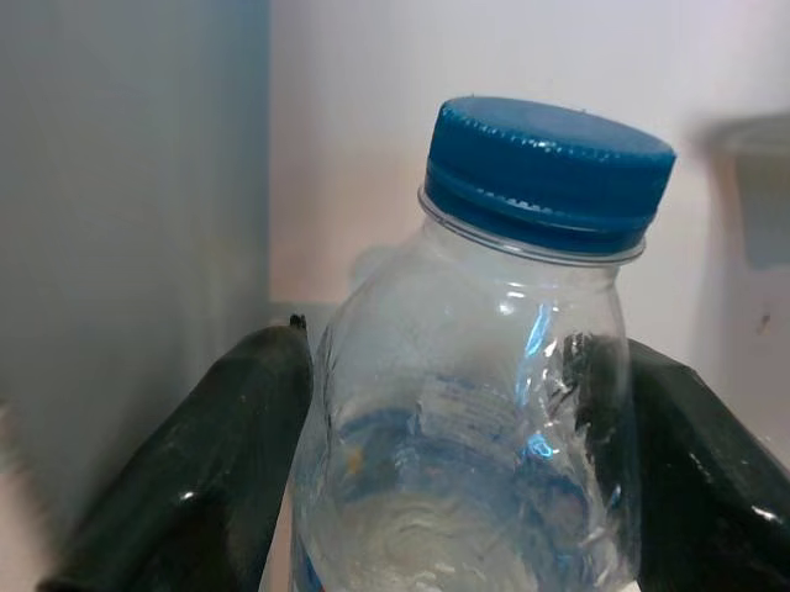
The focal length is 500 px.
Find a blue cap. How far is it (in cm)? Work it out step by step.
Pixel: (543, 167)
Edges: (429, 148), (657, 208)
Size in the image = √((657 - 429)² + (208 - 148)²) = 236 px
Physical size ≈ 3.0 cm
Distance from the camera = focal length · physical size / size in the image = 500 · 3.0 / 236 = 6.4 cm
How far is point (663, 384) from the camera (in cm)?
7.2
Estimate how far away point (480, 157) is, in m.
0.06
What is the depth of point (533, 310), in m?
0.07
